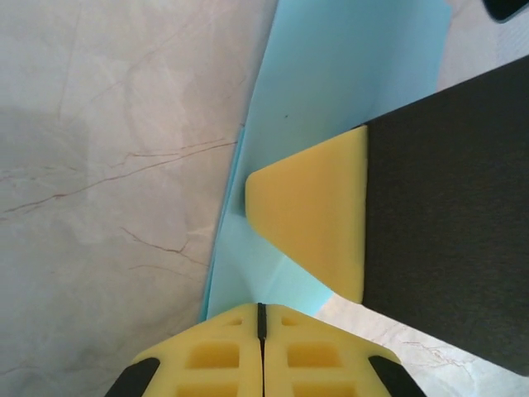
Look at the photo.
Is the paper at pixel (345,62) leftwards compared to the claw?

No

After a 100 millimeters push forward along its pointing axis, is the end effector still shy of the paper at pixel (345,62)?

No

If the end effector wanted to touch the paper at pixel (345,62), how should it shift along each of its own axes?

30 millimeters to the right, 66 millimeters up, 55 millimeters forward

